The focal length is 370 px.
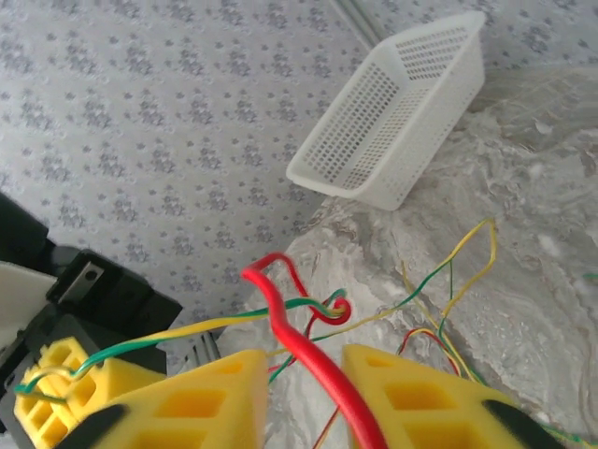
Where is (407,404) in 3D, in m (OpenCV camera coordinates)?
(0.021, 0.036, 0.072)

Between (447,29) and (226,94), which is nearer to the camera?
(447,29)

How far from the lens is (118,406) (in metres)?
0.064

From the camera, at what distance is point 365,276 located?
55.9cm

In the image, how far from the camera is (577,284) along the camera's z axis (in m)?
0.350

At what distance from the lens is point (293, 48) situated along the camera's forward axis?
715 mm

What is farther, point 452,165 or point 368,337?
point 452,165

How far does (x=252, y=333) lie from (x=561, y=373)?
49.2 centimetres

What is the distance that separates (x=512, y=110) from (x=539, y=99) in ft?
0.116

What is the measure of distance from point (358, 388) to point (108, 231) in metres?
0.710

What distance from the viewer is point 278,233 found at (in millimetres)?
822

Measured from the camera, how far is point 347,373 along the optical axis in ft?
0.277

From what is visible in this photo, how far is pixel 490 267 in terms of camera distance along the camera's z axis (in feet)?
1.390

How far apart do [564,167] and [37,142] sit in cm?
76.3

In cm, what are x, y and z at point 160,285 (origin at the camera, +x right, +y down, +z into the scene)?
(-28.8, 12.5, 74.7)

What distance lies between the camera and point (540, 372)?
33.3 centimetres

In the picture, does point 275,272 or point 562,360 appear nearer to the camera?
point 562,360

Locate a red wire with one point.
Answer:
(280, 309)
